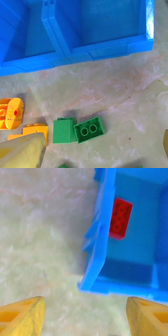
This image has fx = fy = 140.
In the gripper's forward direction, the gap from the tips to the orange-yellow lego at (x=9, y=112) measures 14.4 centimeters.
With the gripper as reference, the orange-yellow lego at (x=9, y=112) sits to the left.
